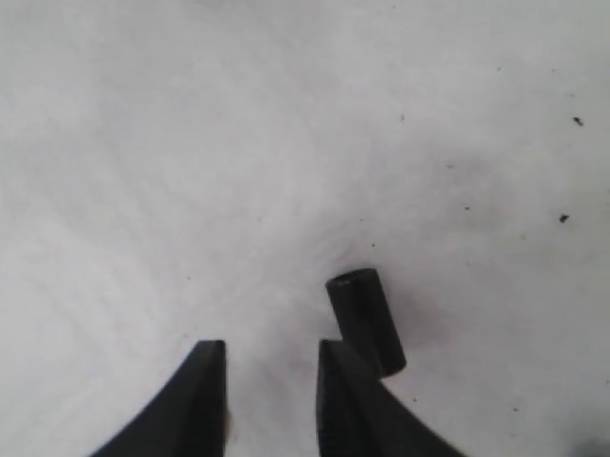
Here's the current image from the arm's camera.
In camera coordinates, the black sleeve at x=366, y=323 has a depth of 17.3 cm.
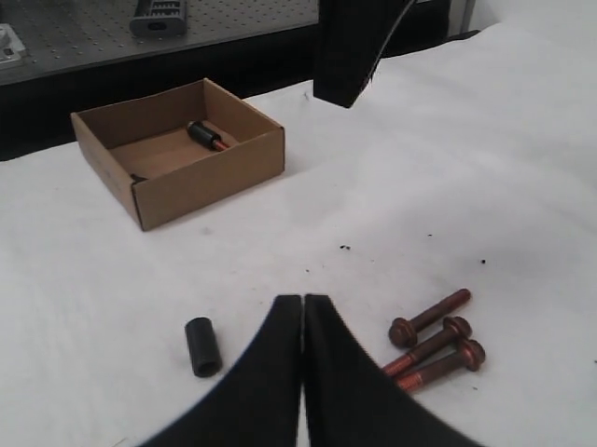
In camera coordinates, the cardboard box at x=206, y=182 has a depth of 39.7 cm.
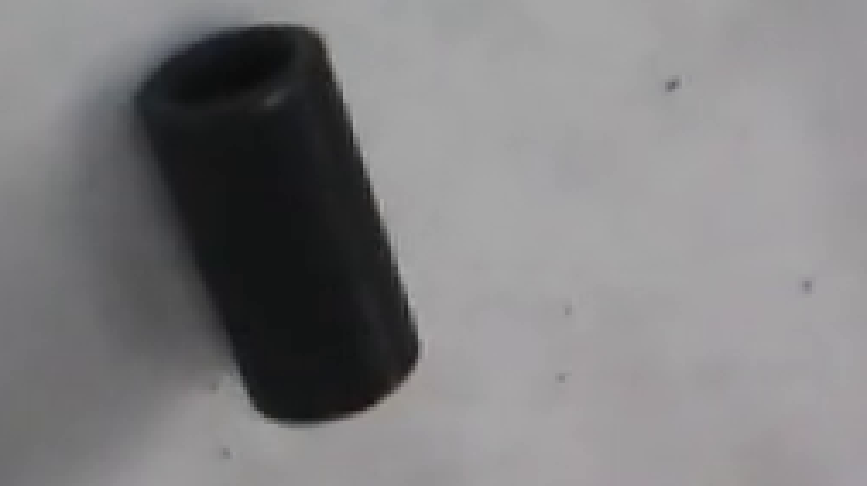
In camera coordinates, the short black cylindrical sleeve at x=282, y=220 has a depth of 14.6 cm.
